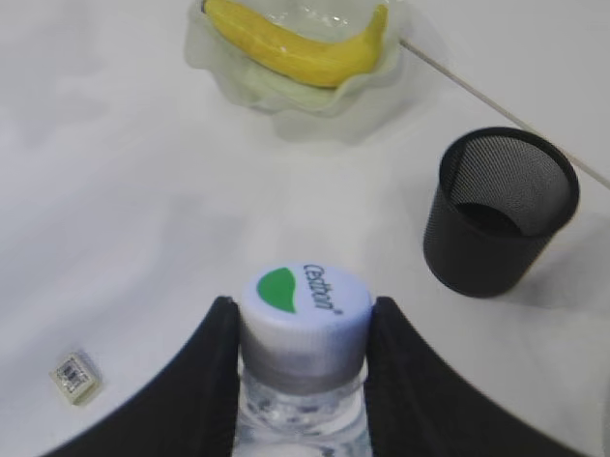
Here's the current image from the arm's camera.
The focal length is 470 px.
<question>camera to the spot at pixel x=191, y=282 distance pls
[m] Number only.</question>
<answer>0.398</answer>
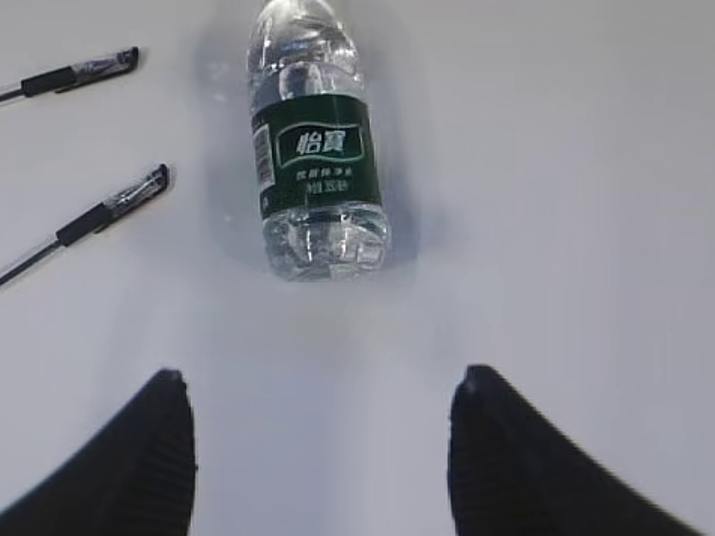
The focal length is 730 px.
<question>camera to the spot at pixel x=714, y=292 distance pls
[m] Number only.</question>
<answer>0.376</answer>
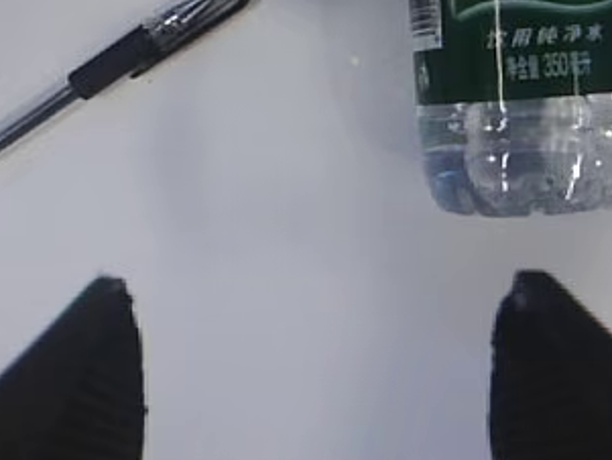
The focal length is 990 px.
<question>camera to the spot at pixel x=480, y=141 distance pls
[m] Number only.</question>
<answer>0.233</answer>
